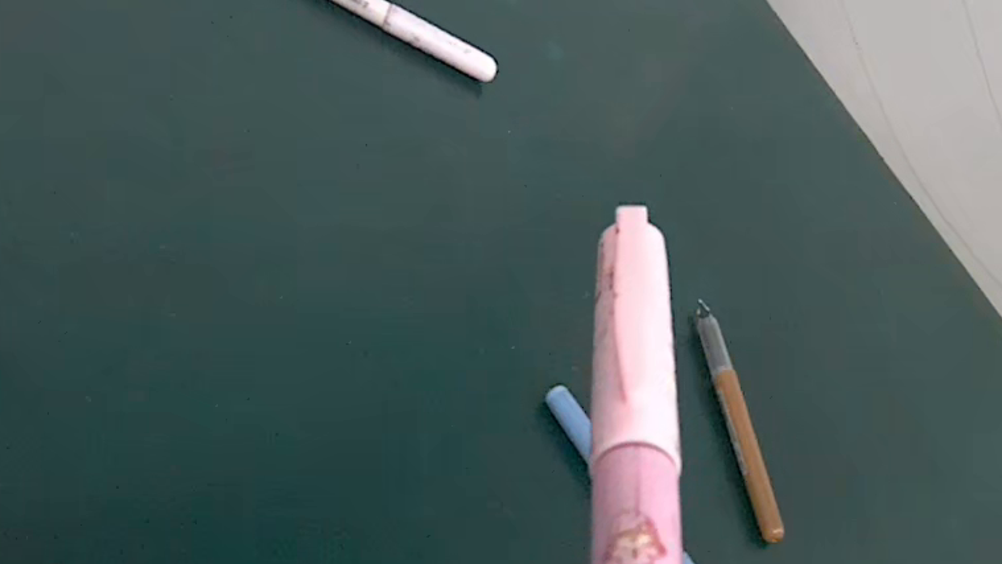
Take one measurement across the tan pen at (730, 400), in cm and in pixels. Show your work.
Actual span ≈ 12.1 cm
Opposite edges: (699, 303), (776, 542)
Span in the image = √((776 − 699)² + (542 − 303)²) = 251 px
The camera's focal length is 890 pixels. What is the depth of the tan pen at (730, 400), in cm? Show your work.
Depth = focal length × actual span ÷ span in the image = 890 × 12.1 ÷ 251 = 42.9 cm
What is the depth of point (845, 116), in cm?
71.1
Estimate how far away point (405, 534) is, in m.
0.30
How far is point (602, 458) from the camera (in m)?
0.12
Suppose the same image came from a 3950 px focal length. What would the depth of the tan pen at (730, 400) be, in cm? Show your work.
Depth = focal length × actual span ÷ span in the image = 3950 × 12.1 ÷ 251 = 190.4 cm
